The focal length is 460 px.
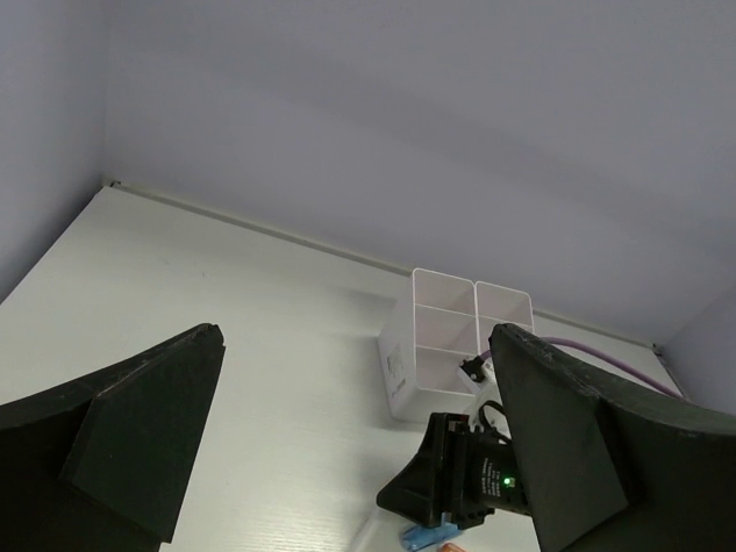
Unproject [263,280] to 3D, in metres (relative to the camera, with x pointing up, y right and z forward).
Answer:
(-0.007, -0.153, 0.670)

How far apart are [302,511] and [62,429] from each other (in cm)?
41.9

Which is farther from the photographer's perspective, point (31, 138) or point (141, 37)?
point (141, 37)

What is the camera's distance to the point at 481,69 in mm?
642

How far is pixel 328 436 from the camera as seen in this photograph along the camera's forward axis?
0.516 meters

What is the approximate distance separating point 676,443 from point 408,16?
2.139 ft

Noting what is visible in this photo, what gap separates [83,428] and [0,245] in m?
0.543

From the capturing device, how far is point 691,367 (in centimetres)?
94.1

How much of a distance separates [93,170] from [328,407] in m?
0.505

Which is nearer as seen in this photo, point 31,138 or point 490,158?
point 31,138

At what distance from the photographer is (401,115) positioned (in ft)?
2.233

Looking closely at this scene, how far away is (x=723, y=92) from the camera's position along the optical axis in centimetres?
66.8

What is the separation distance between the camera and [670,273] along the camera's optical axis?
88.2 cm

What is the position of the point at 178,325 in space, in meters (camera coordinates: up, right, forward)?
(-0.061, -0.230, 0.552)

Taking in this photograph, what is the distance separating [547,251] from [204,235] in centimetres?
60.2

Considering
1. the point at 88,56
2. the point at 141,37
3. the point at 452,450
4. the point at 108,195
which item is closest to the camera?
the point at 452,450

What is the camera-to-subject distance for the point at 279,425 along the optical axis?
19.79 inches

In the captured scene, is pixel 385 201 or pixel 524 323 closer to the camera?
pixel 524 323

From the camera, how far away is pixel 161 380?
11.0cm

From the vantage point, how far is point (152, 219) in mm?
678

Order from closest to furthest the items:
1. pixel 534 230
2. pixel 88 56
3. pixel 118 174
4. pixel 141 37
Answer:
pixel 88 56 → pixel 141 37 → pixel 118 174 → pixel 534 230

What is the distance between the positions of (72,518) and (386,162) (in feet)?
2.266

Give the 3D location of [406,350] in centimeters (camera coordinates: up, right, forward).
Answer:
(-9.2, 4.8, 56.5)
